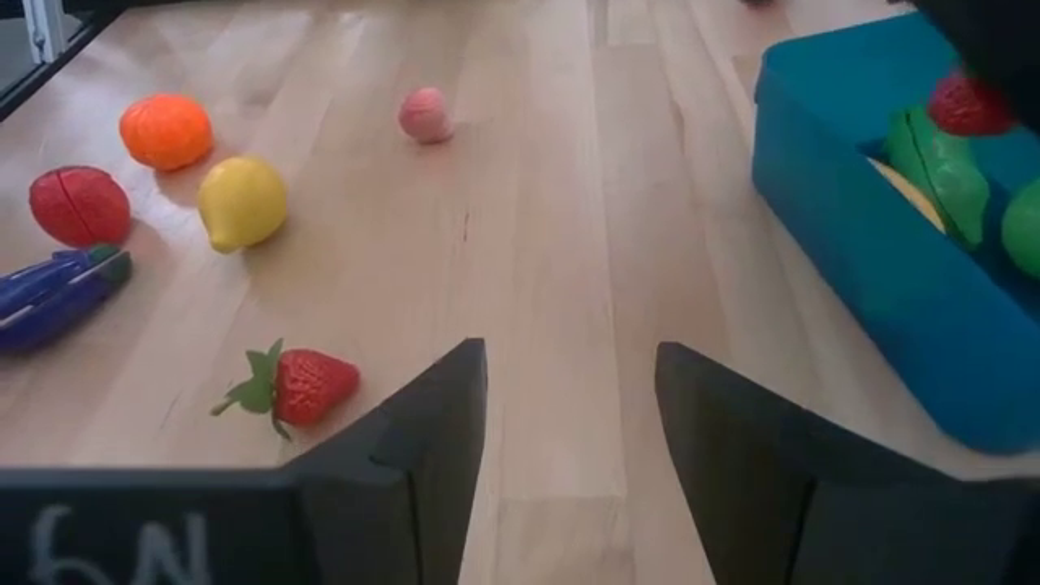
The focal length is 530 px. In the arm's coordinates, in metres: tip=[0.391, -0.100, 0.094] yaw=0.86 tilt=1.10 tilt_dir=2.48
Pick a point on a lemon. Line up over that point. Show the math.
Lemon: at (244, 210)
Spot straight below the gripper: (575, 539)
Gap right in the picture ~ -0.162 m
Gap up in the picture ~ 0.154 m
Picture right, in the arm's axes = (cos(yaw), sin(yaw)) = (cos(0.86), sin(0.86)) = (0.652, 0.758)
Picture up, in the arm's axes = (-sin(yaw), cos(yaw)) = (-0.758, 0.652)
Move = gap right * picture right + gap up * picture up = -0.162 * (0.652, 0.758) + 0.154 * (-0.758, 0.652) = (-0.222, -0.022) m
Goal = tip + move = (0.391, -0.100) + (-0.222, -0.022) = (0.169, -0.122) m
Length of the move = sqrt((-0.222)**2 + (-0.022)**2) = 0.223 m
Lined up before moving (within 0.02 m)? 0.223 >= 0.02, so no
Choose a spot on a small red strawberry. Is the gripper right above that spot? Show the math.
Small red strawberry: at (304, 382)
Spot straight below the gripper: (575, 539)
Gap right in the picture ~ -0.104 m
Gap up in the picture ~ 0.053 m
Picture right, in the arm's axes = (cos(yaw), sin(yaw)) = (cos(0.86), sin(0.86)) = (0.652, 0.758)
Picture up, in the arm's axes = (-sin(yaw), cos(yaw)) = (-0.758, 0.652)
Move = gap right * picture right + gap up * picture up = -0.104 * (0.652, 0.758) + 0.053 * (-0.758, 0.652) = (-0.108, -0.044) m
Goal = tip + move = (0.391, -0.100) + (-0.108, -0.044) = (0.283, -0.144) m
Length of the move = sqrt((-0.108)**2 + (-0.044)**2) = 0.117 m
Lined up (within 0.02 m)? 0.117 >= 0.02, so no
